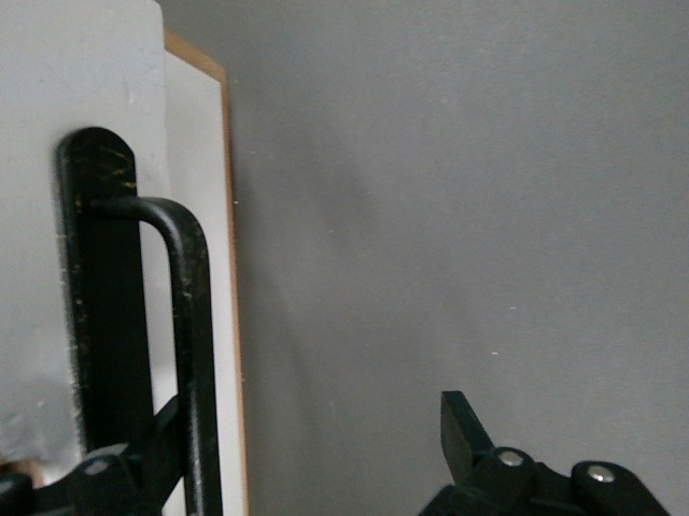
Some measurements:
How far from the camera would you say point (72, 268) is? No need to be exact.
13 centimeters.
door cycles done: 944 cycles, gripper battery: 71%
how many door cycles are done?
944 cycles
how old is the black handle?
Can't tell its age from a photo.
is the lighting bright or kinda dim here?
kinda dim
How much extra distance from the camera does point (357, 129) have compared with point (64, 195)? No need to be exact.
14 centimeters.
Does point (244, 364) lie farther from the camera than the black bar handle near (188, 343)?
Yes.
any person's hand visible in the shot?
No, there's no hand in view.
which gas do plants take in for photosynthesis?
carbon dioxide
From this vantage point, how far off is point (470, 335)? No need to be exact.
27 centimeters.
